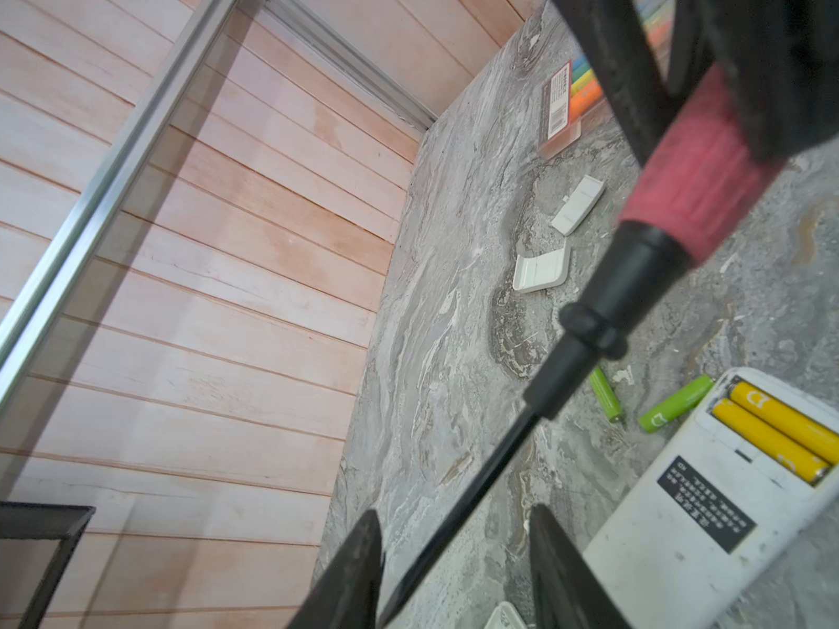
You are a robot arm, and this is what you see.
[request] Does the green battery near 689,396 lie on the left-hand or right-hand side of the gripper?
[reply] Right
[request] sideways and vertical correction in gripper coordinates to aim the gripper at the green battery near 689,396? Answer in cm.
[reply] 12.8 centimeters right and 2.8 centimeters down
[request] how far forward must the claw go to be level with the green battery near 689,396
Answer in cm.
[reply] 8.8 centimeters
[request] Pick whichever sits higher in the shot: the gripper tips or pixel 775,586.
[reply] The gripper tips
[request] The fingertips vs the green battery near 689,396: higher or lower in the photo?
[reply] Lower
